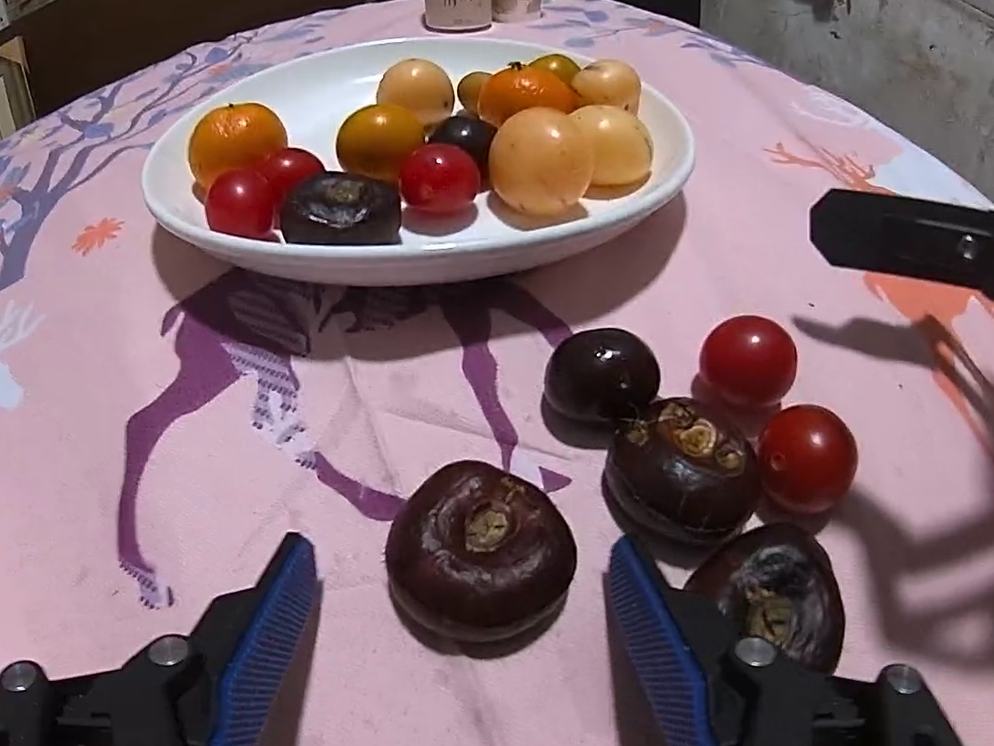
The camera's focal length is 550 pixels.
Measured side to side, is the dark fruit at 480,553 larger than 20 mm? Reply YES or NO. YES
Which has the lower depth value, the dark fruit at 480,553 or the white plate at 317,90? the dark fruit
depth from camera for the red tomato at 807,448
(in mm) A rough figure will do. 120 mm
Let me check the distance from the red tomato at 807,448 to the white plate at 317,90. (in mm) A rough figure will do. 322 mm
